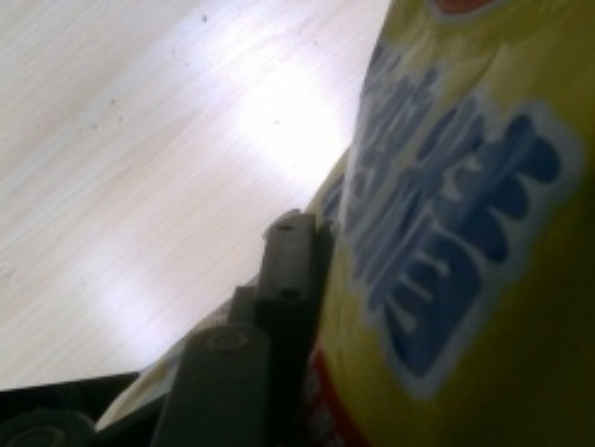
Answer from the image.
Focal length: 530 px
Range to the bag located at <588, 234>, in inches? 1.9 in
Looking at this photo, what's the depth of point <117, 81>, in inches? 9.6 in
Kindly provide the distance between the bag located at <588, 234> and point <316, 419>. Measure in inches. 1.7 in
Depth of point <316, 419> from the viewer, in inches? 2.8 in
Is point <295, 74> further away from the camera than point <149, 59>? Reply YES or NO. YES
Order point <8, 13> and point <149, 229> by distance to the camera: which is closest? point <8, 13>
i need the depth for point <341, 3>
Measure in inches. 11.6 in
